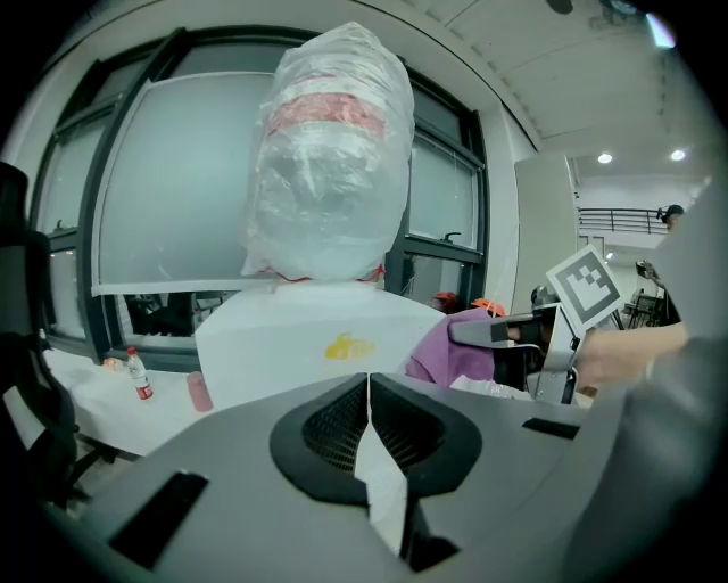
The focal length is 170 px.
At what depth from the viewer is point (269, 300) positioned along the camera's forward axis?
197 millimetres

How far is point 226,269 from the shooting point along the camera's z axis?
627mm

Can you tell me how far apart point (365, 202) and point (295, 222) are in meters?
0.09

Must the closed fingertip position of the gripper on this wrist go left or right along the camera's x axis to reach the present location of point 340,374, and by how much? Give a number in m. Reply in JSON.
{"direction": "left", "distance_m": 0.034}

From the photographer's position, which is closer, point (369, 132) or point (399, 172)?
point (369, 132)

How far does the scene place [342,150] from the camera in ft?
0.53

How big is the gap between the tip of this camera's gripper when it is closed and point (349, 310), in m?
0.09

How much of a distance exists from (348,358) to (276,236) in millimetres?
150

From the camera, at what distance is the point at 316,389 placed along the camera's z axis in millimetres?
79

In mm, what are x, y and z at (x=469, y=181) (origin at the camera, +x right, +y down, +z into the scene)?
(848, -894, 1146)

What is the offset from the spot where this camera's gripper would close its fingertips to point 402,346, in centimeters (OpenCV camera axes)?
(3.5, 1.4, 8.7)

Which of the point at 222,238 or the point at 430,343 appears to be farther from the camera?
the point at 222,238

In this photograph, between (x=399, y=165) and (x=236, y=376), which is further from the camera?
(x=399, y=165)

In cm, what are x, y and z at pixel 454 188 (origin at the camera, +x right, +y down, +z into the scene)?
(65.7, -75.7, 108.2)

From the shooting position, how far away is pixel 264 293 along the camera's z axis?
0.731 ft

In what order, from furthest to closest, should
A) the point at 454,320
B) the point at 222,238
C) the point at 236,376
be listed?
the point at 222,238 > the point at 454,320 > the point at 236,376

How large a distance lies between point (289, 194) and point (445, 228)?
3.826 ft

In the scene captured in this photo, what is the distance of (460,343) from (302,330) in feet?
0.58

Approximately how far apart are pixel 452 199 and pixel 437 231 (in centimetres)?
30.8

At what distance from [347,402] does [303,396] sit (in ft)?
0.07

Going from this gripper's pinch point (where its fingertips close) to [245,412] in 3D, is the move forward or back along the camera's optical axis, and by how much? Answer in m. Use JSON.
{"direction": "back", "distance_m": 0.057}

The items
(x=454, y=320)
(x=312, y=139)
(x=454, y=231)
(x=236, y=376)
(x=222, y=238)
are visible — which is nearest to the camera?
(x=236, y=376)

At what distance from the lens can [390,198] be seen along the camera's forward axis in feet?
0.70

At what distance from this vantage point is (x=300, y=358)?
145mm

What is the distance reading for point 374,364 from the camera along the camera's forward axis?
7.16 inches

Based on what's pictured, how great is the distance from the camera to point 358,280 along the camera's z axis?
274mm

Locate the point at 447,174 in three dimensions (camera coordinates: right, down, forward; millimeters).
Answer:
(593, -840, 1039)
